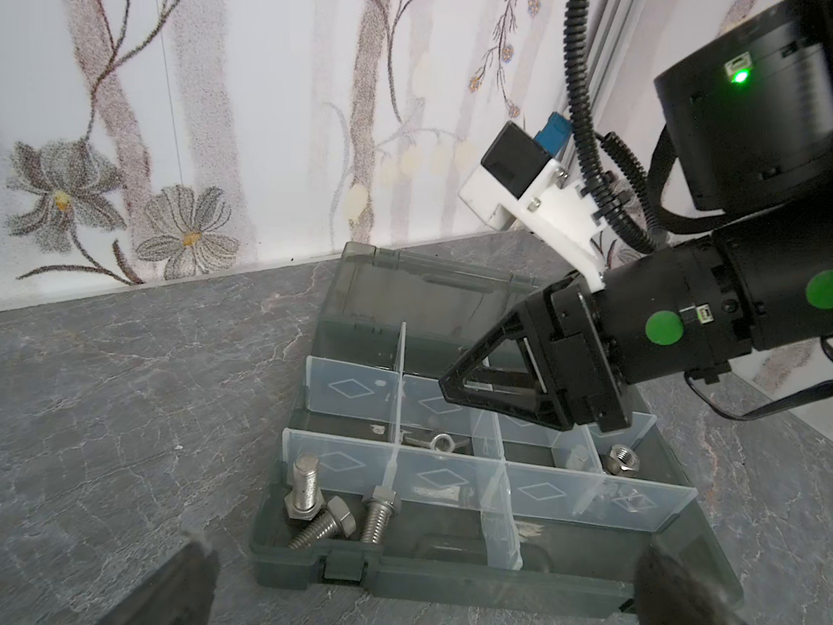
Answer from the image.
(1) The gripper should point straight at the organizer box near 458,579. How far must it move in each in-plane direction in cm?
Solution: right 2.1 and down 13.5
